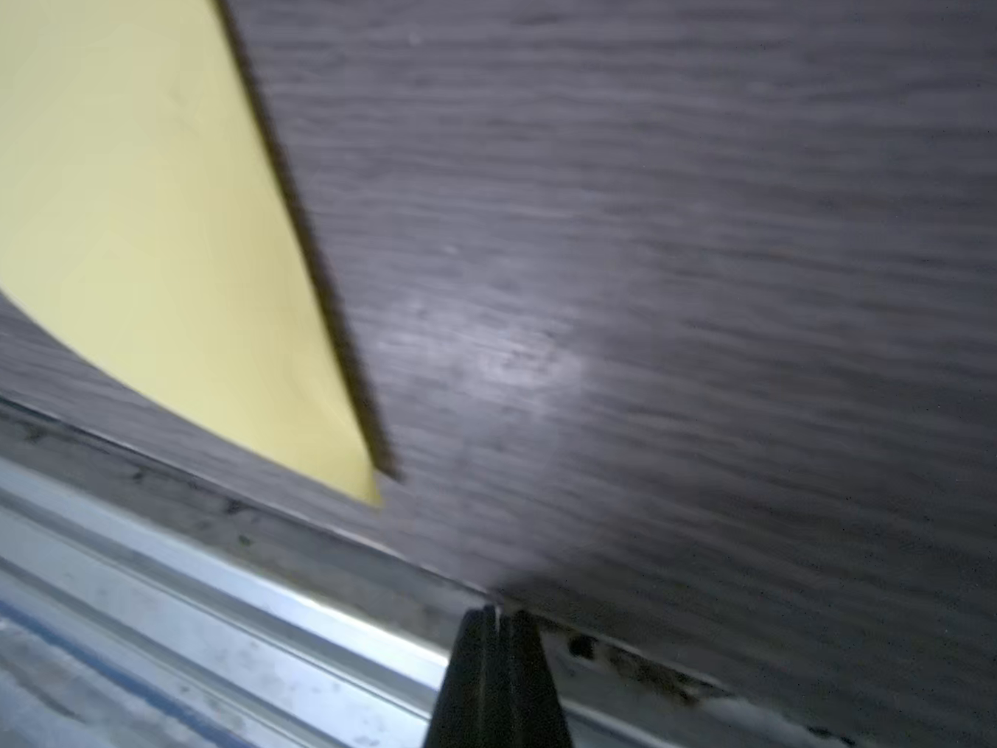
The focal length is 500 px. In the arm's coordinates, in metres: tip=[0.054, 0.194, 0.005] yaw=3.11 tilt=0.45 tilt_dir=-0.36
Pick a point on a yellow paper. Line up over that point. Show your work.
Yellow paper: at (40, 103)
Where the gripper would land: (514, 633)
Error right in the picture ≈ -0.098 m
Error up in the picture ≈ 0.090 m
Picture right, in the arm's axes = (cos(yaw), sin(yaw)) = (cos(3.11), sin(3.11)) = (-1.000, 0.032)
Picture up, in the arm's axes = (-sin(yaw), cos(yaw)) = (-0.032, -1.000)
Move = error right × picture right + error up × picture up = -0.098 × (-1.000, 0.032) + 0.090 × (-0.032, -1.000) = (0.095, -0.093) m
Goal = tip + move = (0.054, 0.194) + (0.095, -0.093) = (0.149, 0.101) m
Length of the move = √(0.095² + (-0.093)²) = 0.133 m
Lined up before moving (within 0.02 m)? 0.133 ≥ 0.02, so no
